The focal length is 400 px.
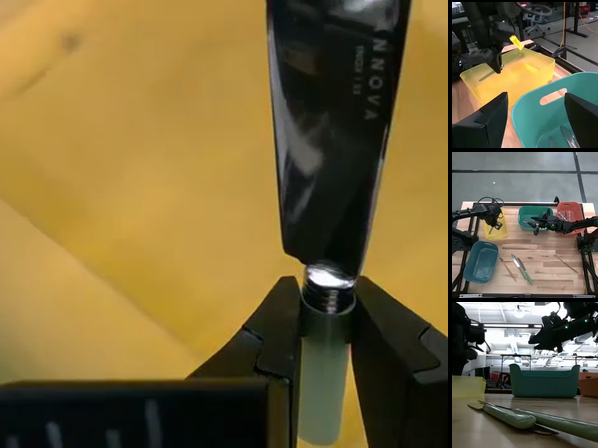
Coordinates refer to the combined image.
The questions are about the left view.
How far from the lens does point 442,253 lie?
0.159m

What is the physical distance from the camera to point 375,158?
68mm

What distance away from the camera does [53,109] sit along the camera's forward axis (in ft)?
0.541

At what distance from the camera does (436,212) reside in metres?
0.155

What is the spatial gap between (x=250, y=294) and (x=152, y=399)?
5.51 inches

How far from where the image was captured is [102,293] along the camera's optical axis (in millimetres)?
181

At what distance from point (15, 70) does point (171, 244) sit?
0.283 ft

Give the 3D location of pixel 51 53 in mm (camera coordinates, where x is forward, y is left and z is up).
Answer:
(159, 63, 63)

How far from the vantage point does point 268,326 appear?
0.244ft

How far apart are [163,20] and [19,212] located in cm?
9.5

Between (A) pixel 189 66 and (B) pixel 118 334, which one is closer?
(A) pixel 189 66

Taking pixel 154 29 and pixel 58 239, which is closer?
pixel 154 29

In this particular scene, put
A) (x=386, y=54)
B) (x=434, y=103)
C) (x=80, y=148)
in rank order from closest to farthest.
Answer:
(x=386, y=54)
(x=434, y=103)
(x=80, y=148)

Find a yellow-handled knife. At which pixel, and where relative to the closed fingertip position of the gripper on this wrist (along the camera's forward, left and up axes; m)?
[330,162], offset (-0.035, 0.008, 0.031)

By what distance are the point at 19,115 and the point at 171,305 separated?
95mm

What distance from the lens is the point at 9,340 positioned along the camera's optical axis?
17.1cm

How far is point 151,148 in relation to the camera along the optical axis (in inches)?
6.46

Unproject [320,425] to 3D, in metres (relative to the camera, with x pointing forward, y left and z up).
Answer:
(0.109, -0.027, -0.056)
